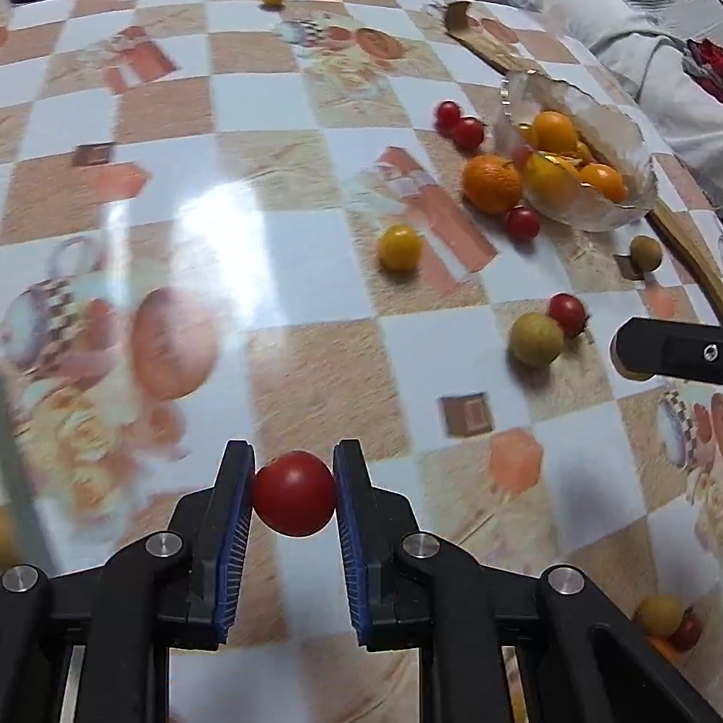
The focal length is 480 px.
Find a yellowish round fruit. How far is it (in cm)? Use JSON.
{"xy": [398, 246], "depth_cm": 22.2}
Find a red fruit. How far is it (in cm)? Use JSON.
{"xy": [565, 308], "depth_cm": 21.7}
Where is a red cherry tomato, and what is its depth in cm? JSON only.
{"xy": [296, 488], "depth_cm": 10.9}
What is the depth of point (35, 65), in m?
0.292
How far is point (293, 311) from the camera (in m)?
0.217
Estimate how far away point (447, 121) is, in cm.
28.4
